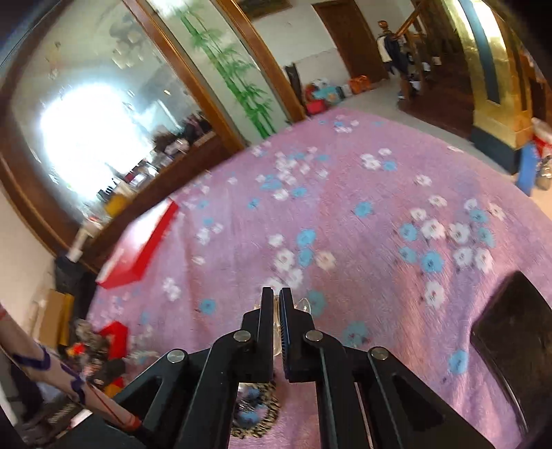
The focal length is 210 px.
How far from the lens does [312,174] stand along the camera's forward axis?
32.3cm

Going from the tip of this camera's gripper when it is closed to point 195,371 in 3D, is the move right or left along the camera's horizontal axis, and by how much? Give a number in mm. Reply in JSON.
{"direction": "left", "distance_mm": 30}

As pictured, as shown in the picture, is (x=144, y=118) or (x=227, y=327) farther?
(x=144, y=118)

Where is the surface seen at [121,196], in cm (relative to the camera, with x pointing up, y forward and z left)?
(18.4, 73.3, 65.1)

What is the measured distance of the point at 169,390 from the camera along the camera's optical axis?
0.159 feet

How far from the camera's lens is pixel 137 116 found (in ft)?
2.18

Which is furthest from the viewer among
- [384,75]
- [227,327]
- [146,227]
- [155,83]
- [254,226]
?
[384,75]

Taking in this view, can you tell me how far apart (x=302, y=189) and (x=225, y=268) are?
0.514 feet

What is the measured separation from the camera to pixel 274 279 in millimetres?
219

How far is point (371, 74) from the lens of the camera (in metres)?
2.91

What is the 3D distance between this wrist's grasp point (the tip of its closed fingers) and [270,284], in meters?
0.09

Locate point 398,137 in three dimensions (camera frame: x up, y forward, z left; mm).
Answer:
(171, 282, -212)

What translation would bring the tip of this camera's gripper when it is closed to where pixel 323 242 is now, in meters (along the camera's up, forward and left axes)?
(0.033, 0.090, -0.053)

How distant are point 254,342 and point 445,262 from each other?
0.16 meters

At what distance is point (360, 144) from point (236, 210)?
0.25 metres

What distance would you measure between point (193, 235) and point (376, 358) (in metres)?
0.37

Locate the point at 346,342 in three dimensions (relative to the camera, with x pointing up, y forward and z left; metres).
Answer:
(-0.079, 0.140, -0.056)

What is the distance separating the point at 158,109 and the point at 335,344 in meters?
0.96

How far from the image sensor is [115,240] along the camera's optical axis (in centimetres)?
82.7

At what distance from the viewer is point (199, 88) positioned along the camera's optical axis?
540 millimetres

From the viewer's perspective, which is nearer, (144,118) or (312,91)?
(144,118)

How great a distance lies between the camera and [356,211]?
0.23 m

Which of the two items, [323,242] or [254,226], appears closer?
[323,242]

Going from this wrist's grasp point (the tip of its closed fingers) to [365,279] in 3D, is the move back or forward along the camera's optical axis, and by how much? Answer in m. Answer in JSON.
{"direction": "forward", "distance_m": 0.038}

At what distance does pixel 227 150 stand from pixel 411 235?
682 millimetres

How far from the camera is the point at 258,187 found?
1.238 ft

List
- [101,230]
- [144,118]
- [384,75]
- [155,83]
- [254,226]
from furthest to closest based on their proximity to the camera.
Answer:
[384,75], [101,230], [144,118], [155,83], [254,226]
